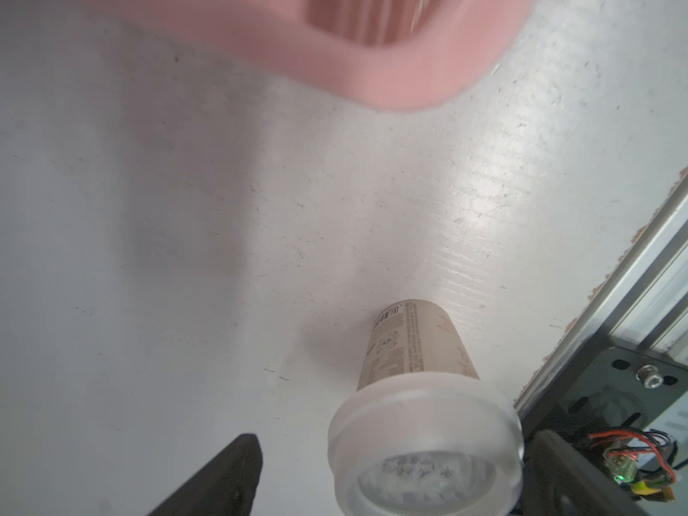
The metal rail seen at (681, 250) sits 12.2cm from the camera.
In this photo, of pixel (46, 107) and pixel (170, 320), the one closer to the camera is pixel (46, 107).
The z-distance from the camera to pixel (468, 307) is 14.7cm.
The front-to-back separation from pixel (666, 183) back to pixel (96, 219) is 3.7cm.
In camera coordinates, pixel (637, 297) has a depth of 13.4cm.
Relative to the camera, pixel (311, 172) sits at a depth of 12.8cm.
